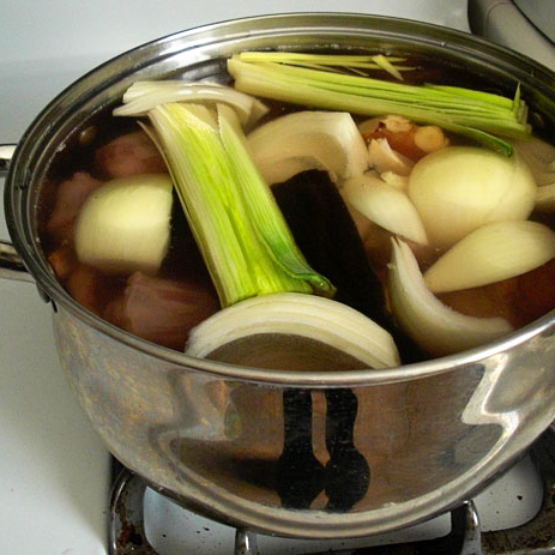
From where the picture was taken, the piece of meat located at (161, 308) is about 475 mm away.
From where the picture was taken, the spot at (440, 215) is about 508 mm away.
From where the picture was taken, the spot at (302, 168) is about 531 mm away.
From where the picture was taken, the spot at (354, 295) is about 478 mm away.
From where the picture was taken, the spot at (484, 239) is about 499 mm away.
